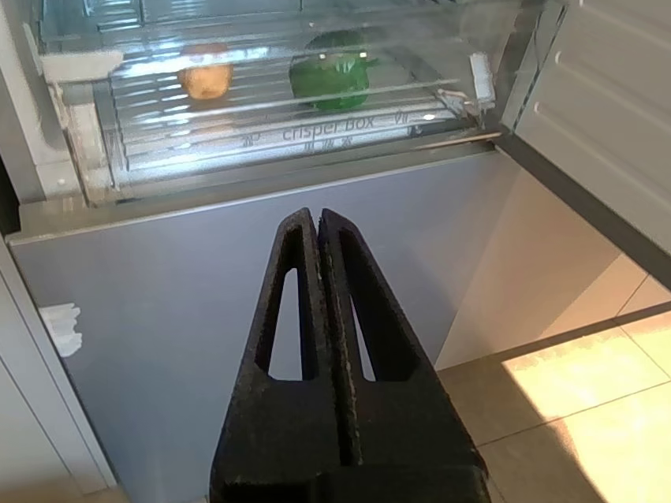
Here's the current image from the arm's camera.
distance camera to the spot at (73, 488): 95.4 centimetres
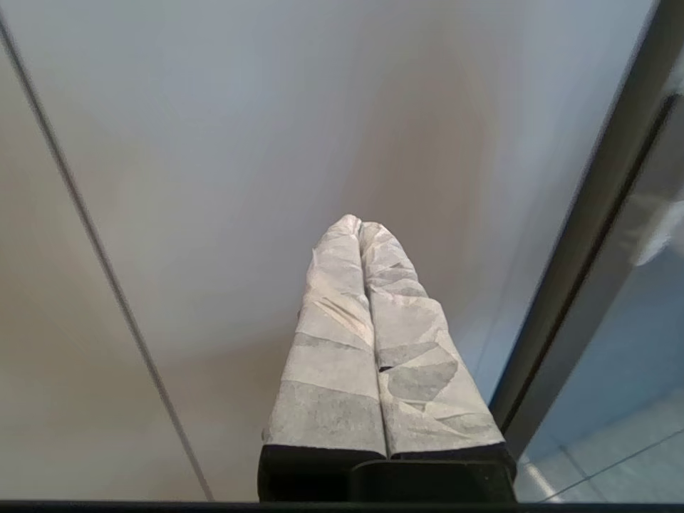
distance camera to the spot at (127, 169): 30.2 centimetres
